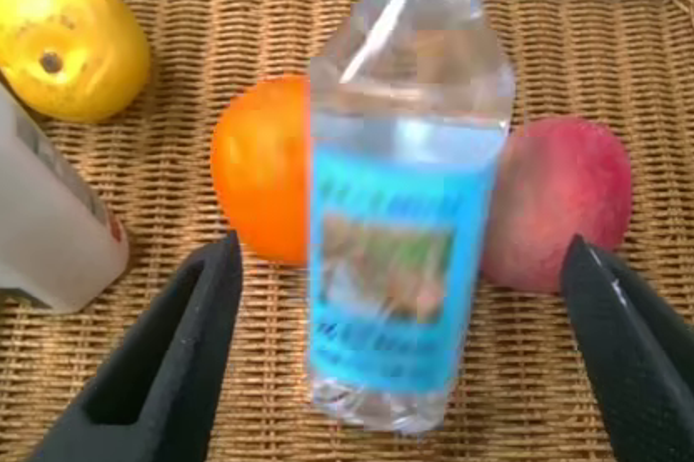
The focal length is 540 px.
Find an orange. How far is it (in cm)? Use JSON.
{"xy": [261, 127], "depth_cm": 20.8}
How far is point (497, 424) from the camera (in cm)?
23.9
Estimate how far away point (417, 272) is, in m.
0.153
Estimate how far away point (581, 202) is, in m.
0.201
